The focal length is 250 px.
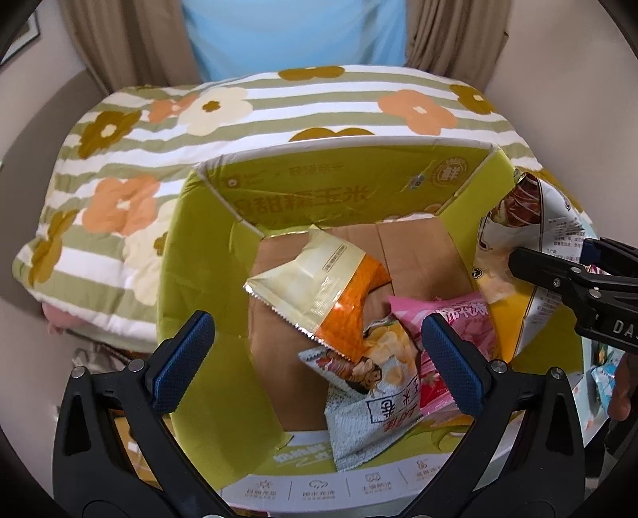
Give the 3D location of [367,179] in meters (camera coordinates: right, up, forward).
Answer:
(0.045, 0.061, 0.220)

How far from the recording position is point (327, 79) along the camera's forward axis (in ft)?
2.602

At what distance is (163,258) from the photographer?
14.0 centimetres

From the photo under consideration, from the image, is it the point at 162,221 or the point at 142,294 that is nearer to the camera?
the point at 142,294

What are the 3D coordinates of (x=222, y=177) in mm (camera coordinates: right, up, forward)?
(-81, 57, 191)

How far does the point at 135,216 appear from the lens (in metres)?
0.509

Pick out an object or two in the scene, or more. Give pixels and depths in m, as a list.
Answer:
- pink pack (463,323): 0.171 m
- green cardboard box (199,279): 0.172 m
- cream-and-orange snack pack (315,287): 0.181 m
- grey pack (367,403): 0.144 m

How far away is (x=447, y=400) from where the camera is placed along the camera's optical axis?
0.145 m

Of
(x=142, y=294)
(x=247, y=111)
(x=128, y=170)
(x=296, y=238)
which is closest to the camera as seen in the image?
(x=296, y=238)

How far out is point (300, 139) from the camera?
2.113 feet

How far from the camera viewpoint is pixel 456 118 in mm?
717

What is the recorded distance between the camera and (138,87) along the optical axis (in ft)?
2.551

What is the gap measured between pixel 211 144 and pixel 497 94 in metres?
1.408

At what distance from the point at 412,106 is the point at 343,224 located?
0.716 m

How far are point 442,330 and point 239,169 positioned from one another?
18.1 cm

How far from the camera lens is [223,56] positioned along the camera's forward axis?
3.043 ft

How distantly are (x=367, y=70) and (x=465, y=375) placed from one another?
1092mm

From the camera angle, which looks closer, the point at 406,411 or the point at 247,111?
the point at 406,411
